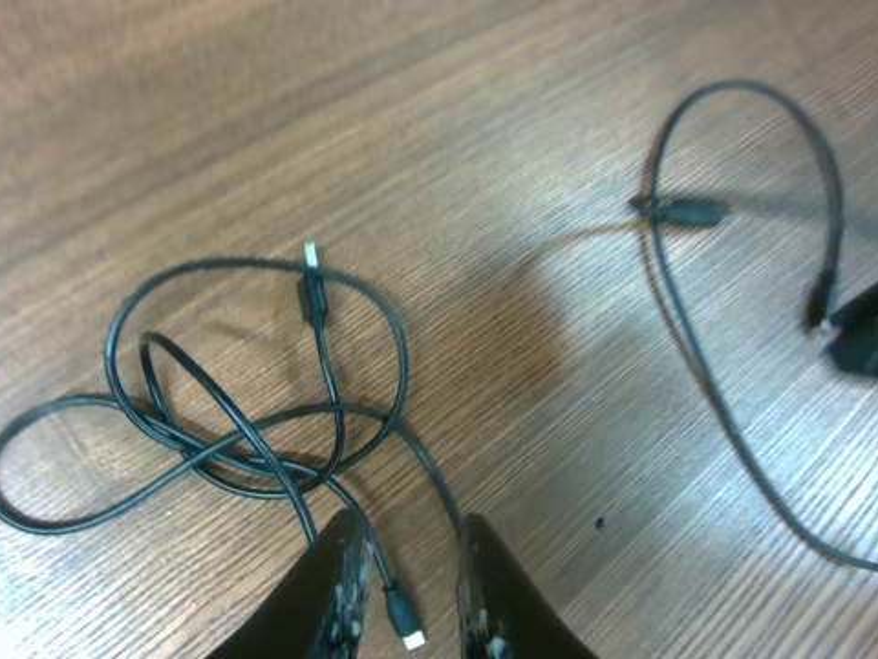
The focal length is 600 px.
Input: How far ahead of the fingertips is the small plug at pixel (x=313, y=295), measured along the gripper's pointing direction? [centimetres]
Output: Approx. 13.7 centimetres.
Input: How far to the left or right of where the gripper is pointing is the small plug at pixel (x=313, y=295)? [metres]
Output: Roughly 0.039 metres to the left for the small plug at pixel (x=313, y=295).
